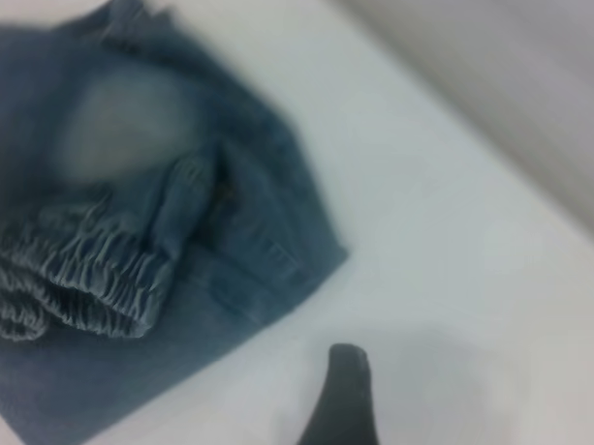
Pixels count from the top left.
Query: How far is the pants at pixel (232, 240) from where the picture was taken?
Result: Looks like 416 mm.
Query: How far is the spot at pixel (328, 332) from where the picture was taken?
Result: Looks like 438 mm.
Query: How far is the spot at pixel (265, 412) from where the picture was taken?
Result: Looks like 421 mm.
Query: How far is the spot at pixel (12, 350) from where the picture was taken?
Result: Looks like 386 mm.
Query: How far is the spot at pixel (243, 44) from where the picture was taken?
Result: Looks like 482 mm.
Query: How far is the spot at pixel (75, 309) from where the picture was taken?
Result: Looks like 377 mm.
